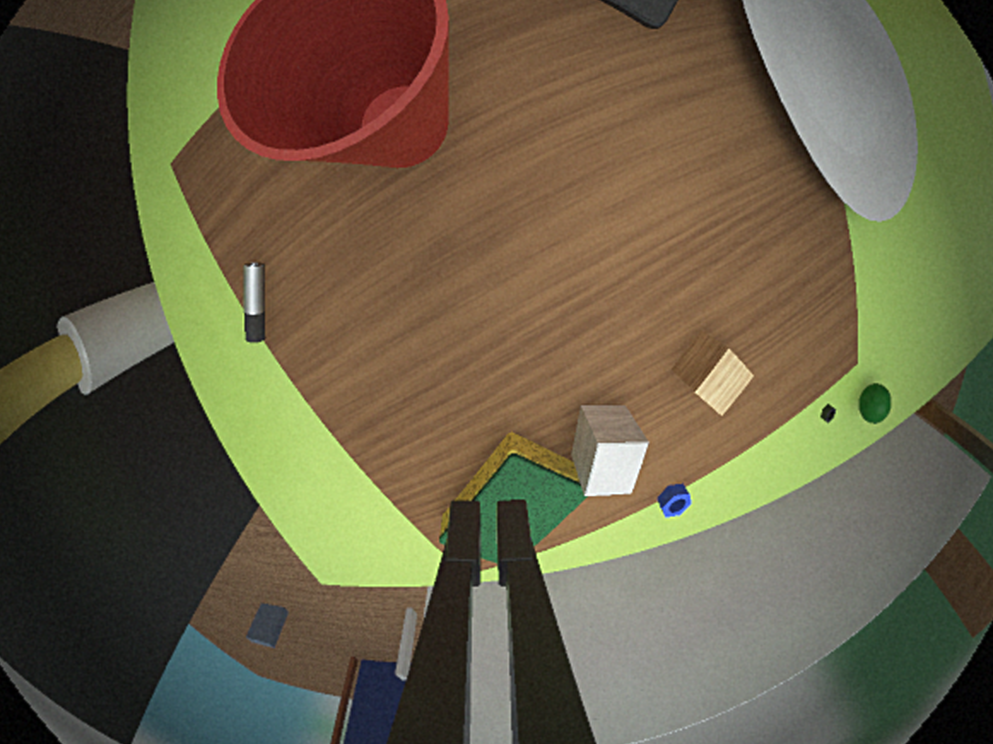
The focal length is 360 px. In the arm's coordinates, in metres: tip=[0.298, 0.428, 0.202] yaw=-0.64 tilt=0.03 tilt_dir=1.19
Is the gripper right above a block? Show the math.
Block: at (607, 450)
Going straight down, the gripper lands at: (488, 376)
Error right in the picture: about 0.066 m
Error up in the picture: about -0.027 m
Picture right, in the arm's axes = (cos(yaw), sin(yaw)) = (cos(-0.64), sin(-0.64)) = (0.802, -0.597)
Picture up, in the arm's axes = (-sin(yaw), cos(yaw)) = (0.597, 0.802)
Move = error right * picture right + error up * picture up = 0.066 * (0.802, -0.597) + (-0.027) * (0.597, 0.802) = (0.037, -0.061) m
Goal = tip + move = (0.298, 0.428) + (0.037, -0.061) = (0.335, 0.367) m
Length of the move = sqrt(0.037^2 + (-0.061)^2) = 0.071 m
Lined up (within 0.02 m)? 0.071 >= 0.02, so no
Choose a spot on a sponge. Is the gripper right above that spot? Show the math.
Sponge: at (522, 479)
Going straight down, the gripper lands at: (488, 376)
Error right in the picture: about 0.019 m
Error up in the picture: about -0.058 m
Picture right, in the arm's axes = (cos(yaw), sin(yaw)) = (cos(-0.64), sin(-0.64)) = (0.802, -0.597)
Picture up, in the arm's axes = (-sin(yaw), cos(yaw)) = (0.597, 0.802)
Move = error right * picture right + error up * picture up = 0.019 * (0.802, -0.597) + (-0.058) * (0.597, 0.802) = (-0.019, -0.058) m
Goal = tip + move = (0.298, 0.428) + (-0.019, -0.058) = (0.279, 0.370) m
Length of the move = sqrt((-0.019)^2 + (-0.058)^2) = 0.061 m
Lined up (within 0.02 m)? 0.061 >= 0.02, so no
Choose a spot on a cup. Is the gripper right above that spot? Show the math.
Cup: at (340, 64)
Going straight down, the gripper lands at: (488, 376)
Error right in the picture: about -0.061 m
Error up in the picture: about 0.171 m
Picture right, in the arm's axes = (cos(yaw), sin(yaw)) = (cos(-0.64), sin(-0.64)) = (0.802, -0.597)
Picture up, in the arm's axes = (-sin(yaw), cos(yaw)) = (0.597, 0.802)
Move = error right * picture right + error up * picture up = -0.061 * (0.802, -0.597) + 0.171 * (0.597, 0.802) = (0.053, 0.174) m
Goal = tip + move = (0.298, 0.428) + (0.053, 0.174) = (0.351, 0.602) m
Length of the move = sqrt(0.053^2 + 0.174^2) = 0.182 m
Lined up (within 0.02 m)? 0.182 >= 0.02, so no
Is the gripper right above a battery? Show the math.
Battery: at (253, 301)
Going straight down, the gripper lands at: (488, 376)
Error right in the picture: about -0.143 m
Error up in the picture: about 0.057 m
Picture right, in the arm's axes = (cos(yaw), sin(yaw)) = (cos(-0.64), sin(-0.64)) = (0.802, -0.597)
Picture up, in the arm's axes = (-sin(yaw), cos(yaw)) = (0.597, 0.802)
Move = error right * picture right + error up * picture up = -0.143 * (0.802, -0.597) + 0.057 * (0.597, 0.802) = (-0.081, 0.131) m
Goal = tip + move = (0.298, 0.428) + (-0.081, 0.131) = (0.217, 0.559) m
Length of the move = sqrt((-0.081)^2 + 0.131^2) = 0.154 m
Lined up (within 0.02 m)? 0.154 >= 0.02, so no
